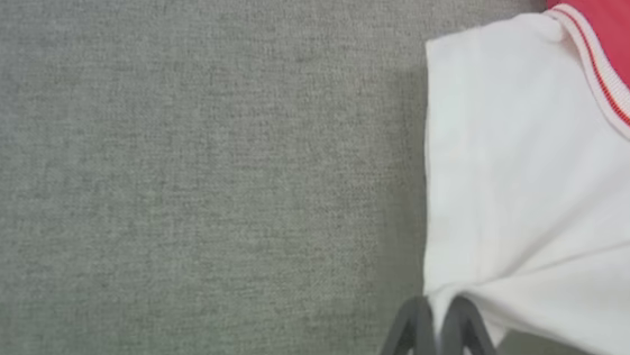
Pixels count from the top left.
Estimate the distance that separates the spot at pixel <589, 312> and the spot at pixel <179, 281>. Answer in m.
=> 0.113 metres
Camera distance of the spot at pixel <289, 26>? Answer in m.
=> 0.204 metres
Tell me how far into the scene the spot at pixel <589, 312> sits, measured from the camera. Answer in m.
=> 0.130 metres
Depth to the spot at pixel <10, 24>, please. Answer in m.
=> 0.206 metres
As seen in the photo, which lies farther from the camera: the spot at pixel <325, 173> or the spot at pixel <574, 169>?
=> the spot at pixel <325, 173>
